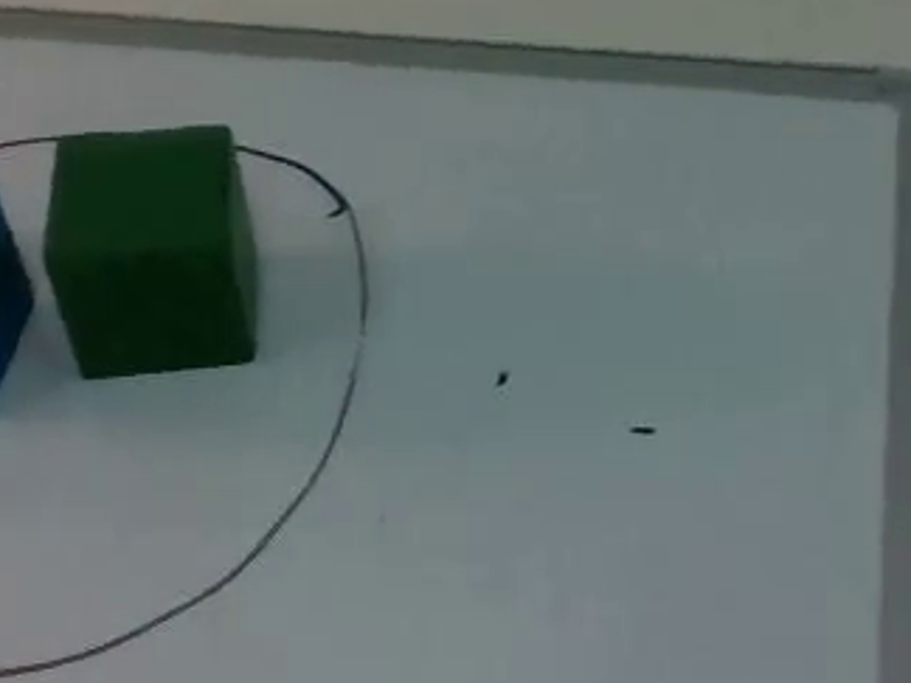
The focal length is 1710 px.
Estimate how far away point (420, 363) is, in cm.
50.0
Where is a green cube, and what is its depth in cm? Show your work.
Position in the image: (150, 231)
Opposite edges: (140, 133), (160, 371)
Apparent span = sqrt((160 - 140)^2 + (371 - 133)^2) = 239 px
True span ≈ 6.7 cm
Depth = focal length * true span / apparent span = 1710 * 6.7 / 239 = 47.9 cm
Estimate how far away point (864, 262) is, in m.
0.53
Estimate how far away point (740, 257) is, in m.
0.53
